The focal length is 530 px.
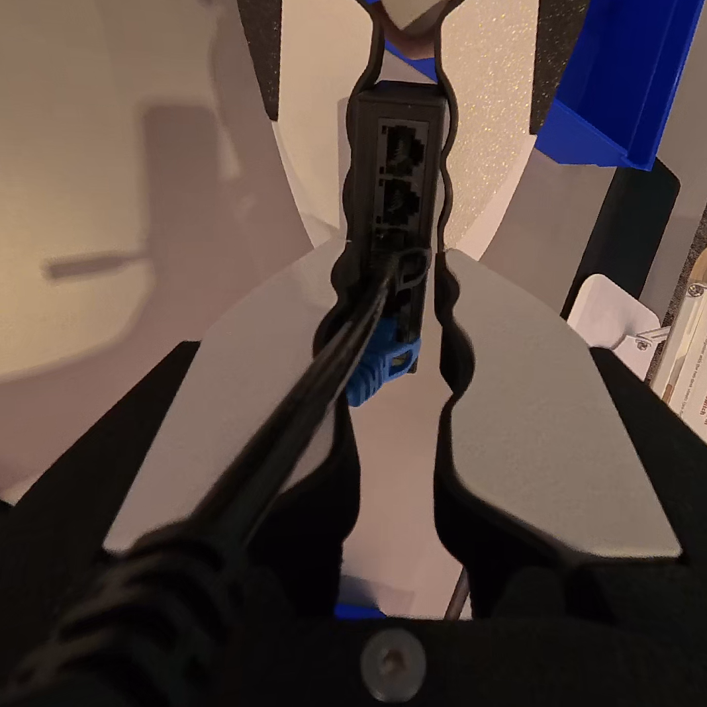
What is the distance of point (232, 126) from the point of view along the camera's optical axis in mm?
385

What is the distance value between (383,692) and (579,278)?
58.9 centimetres

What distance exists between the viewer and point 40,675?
0.06 m

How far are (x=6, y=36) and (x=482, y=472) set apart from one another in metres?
0.39

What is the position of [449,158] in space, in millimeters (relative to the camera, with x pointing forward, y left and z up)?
(148, -29, 58)

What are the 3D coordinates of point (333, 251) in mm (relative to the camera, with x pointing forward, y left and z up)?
(118, 3, 24)

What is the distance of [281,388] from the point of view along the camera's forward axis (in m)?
0.09

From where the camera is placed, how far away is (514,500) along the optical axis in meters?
0.07

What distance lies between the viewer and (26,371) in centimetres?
36.9

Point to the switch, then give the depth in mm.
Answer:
(399, 182), 139 mm

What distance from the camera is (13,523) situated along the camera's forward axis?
70 mm

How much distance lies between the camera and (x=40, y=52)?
0.33 meters

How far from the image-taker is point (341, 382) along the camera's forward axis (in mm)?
91
